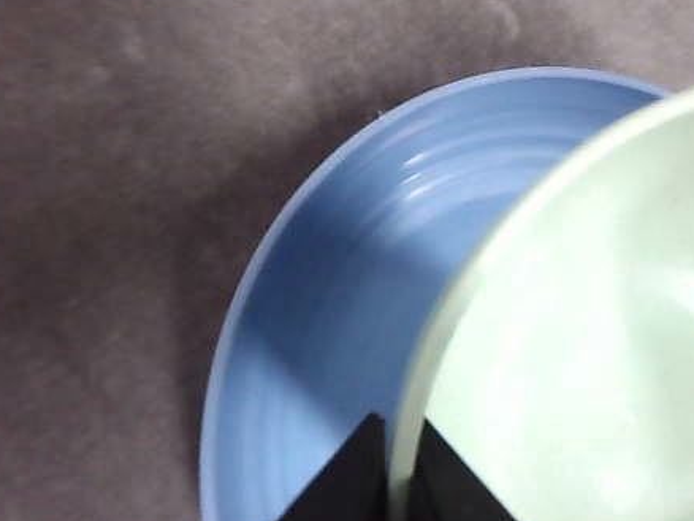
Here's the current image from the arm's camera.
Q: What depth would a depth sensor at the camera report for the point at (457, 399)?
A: Approximately 15.1 centimetres.
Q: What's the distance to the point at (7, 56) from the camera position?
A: Approximately 19.1 centimetres.
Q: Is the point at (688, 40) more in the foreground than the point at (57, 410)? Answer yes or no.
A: No.
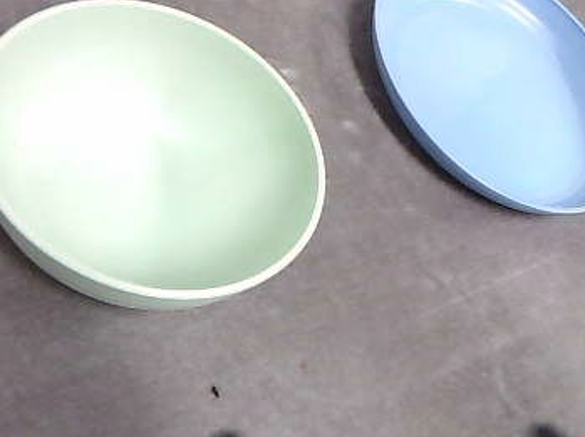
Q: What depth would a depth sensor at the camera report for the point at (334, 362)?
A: Approximately 35.3 centimetres.
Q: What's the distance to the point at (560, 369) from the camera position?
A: Approximately 40.5 centimetres.
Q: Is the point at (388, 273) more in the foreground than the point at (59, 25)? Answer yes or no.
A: No.
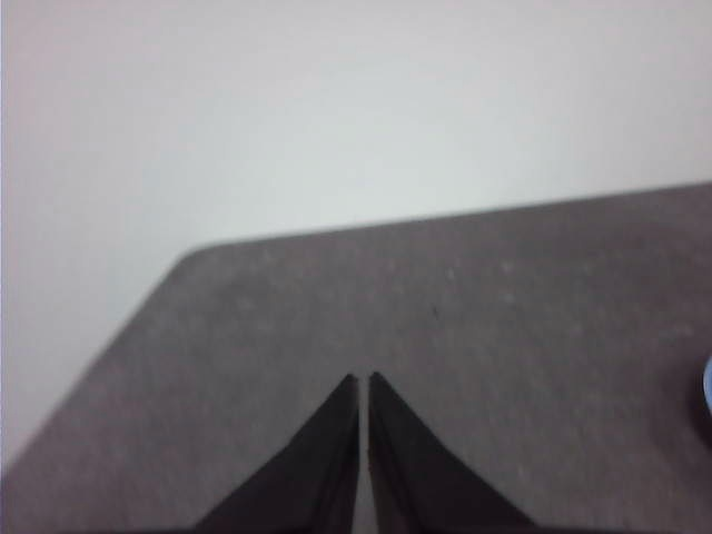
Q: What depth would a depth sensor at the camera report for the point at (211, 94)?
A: Approximately 67.2 centimetres.
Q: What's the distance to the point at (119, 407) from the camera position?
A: Approximately 43.3 centimetres.
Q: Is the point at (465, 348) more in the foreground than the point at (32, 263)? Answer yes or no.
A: Yes.
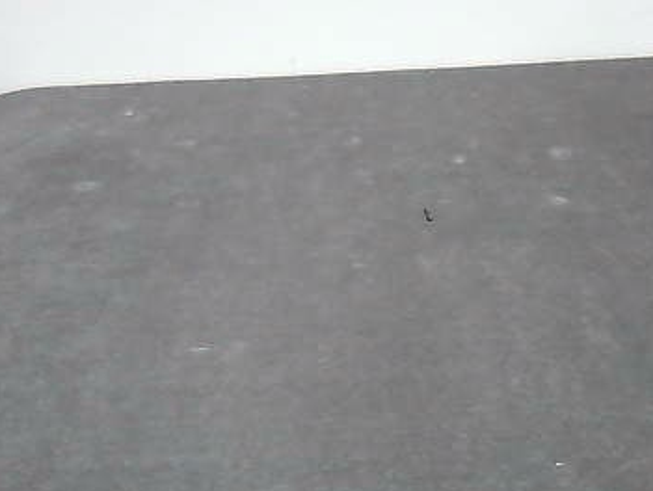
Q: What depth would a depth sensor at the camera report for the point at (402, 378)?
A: Approximately 34.5 centimetres.
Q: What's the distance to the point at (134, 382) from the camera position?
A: Approximately 35.2 centimetres.
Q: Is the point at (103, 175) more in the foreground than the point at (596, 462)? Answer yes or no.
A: No.
